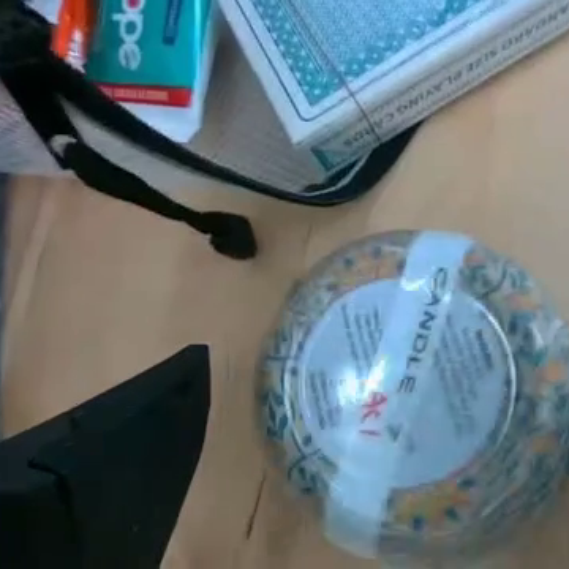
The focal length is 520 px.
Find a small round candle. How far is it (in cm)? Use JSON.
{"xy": [422, 388], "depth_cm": 8.8}
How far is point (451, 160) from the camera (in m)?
0.14
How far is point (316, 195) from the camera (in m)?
0.15
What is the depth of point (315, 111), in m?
0.14
